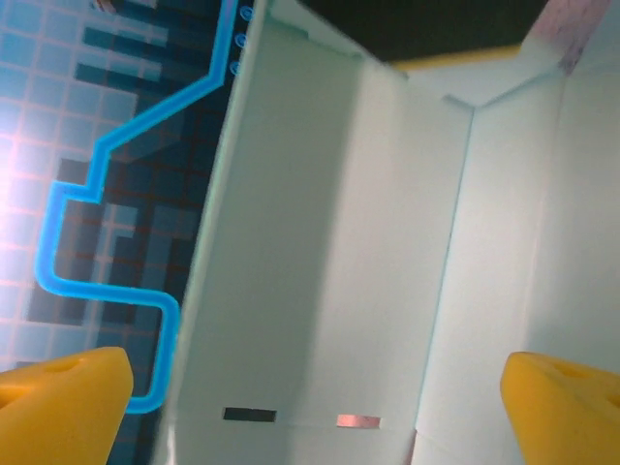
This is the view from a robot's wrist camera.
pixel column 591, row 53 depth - 13.9 centimeters
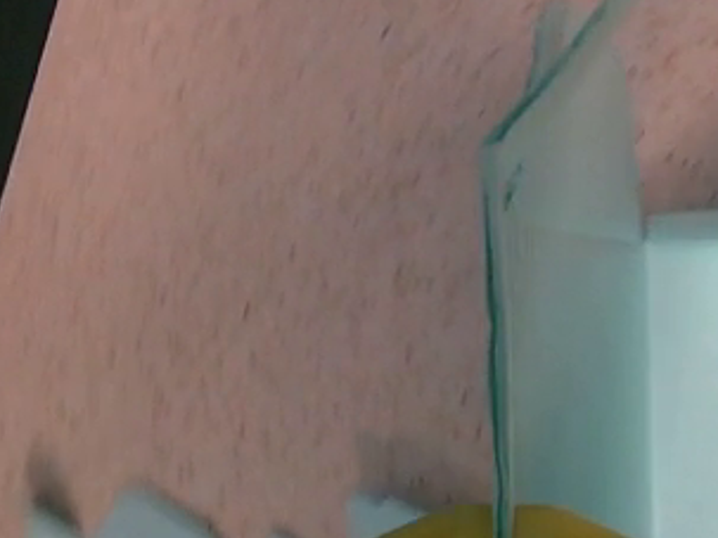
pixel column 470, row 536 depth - 8.3 centimeters
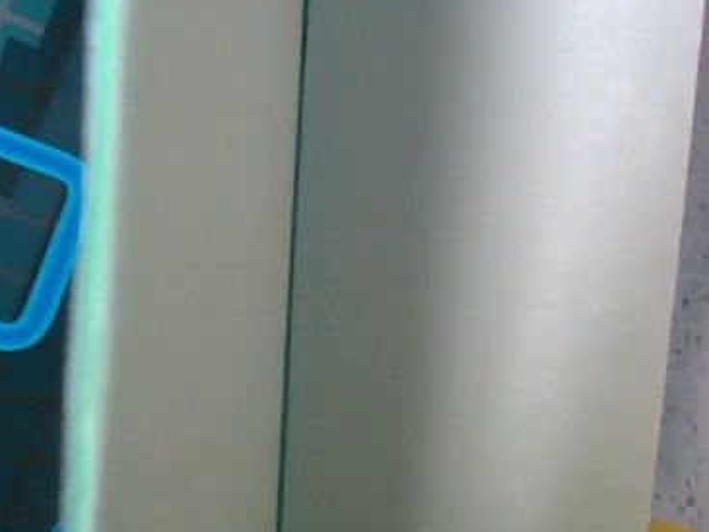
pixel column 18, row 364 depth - 50.8 centimeters
